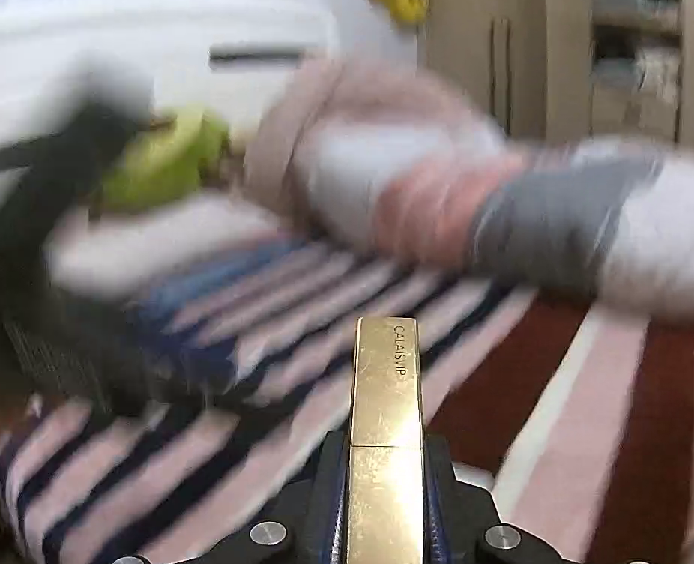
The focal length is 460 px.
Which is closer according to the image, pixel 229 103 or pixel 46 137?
pixel 46 137

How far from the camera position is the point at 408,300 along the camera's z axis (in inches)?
23.50

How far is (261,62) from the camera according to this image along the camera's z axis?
1.337 m

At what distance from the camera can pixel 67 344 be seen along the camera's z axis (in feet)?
0.410

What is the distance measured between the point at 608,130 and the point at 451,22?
3.026 ft

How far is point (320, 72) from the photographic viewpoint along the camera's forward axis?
0.887 meters

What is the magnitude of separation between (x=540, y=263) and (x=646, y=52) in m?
1.785

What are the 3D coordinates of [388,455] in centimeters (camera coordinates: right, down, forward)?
(1.0, 4.2, 10.7)

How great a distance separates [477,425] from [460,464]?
4.6 centimetres

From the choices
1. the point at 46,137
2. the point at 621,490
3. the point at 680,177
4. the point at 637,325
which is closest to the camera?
the point at 46,137

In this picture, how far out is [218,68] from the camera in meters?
1.216

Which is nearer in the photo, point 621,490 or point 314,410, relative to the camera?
point 621,490

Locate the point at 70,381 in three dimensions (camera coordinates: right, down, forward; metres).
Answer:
(-0.089, 0.029, 0.126)

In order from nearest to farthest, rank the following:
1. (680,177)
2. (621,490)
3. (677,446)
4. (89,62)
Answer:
1. (621,490)
2. (677,446)
3. (680,177)
4. (89,62)

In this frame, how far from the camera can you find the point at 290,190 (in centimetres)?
84.7

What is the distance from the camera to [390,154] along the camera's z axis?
2.394 ft

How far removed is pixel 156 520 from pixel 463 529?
0.296 meters

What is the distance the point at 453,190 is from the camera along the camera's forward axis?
640 millimetres

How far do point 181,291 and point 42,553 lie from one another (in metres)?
0.430

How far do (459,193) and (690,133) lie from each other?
1649 millimetres

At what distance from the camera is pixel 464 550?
7.2 cm

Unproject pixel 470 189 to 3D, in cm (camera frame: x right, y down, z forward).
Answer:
(17.3, -13.4, 63.4)

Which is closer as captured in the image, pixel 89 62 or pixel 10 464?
pixel 10 464
